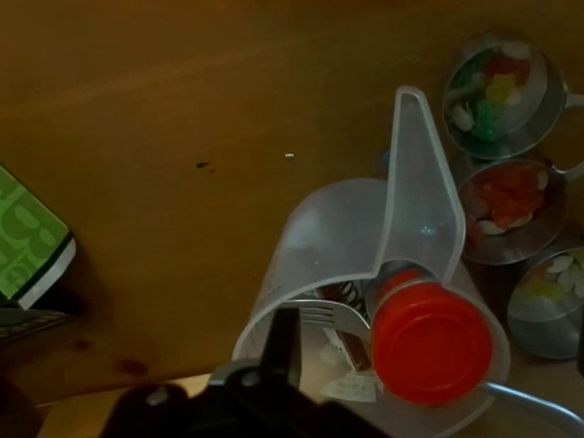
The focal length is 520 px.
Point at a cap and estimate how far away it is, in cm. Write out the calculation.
Position in the image: (431, 330)
Edges: (375, 314), (482, 378)
Size in the image = √((482 − 375)² + (378 − 314)²) = 125 px
Physical size ≈ 5.6 cm
Depth = focal length × physical size ÷ size in the image = 520 × 5.6 ÷ 125 = 23.3 cm
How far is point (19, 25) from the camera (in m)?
0.28
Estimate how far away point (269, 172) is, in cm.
33.0
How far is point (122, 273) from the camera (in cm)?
37.6
